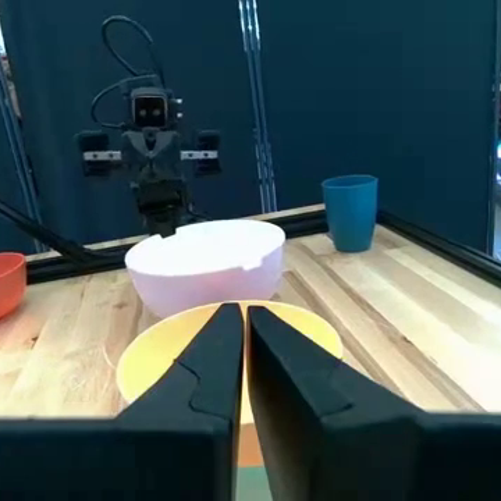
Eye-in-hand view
If you pull the blue cup toward the centre of the photo, on which side of it are you, right or left?
left
Would swinging the camera right bring the blue cup closer to the middle of the image?
yes
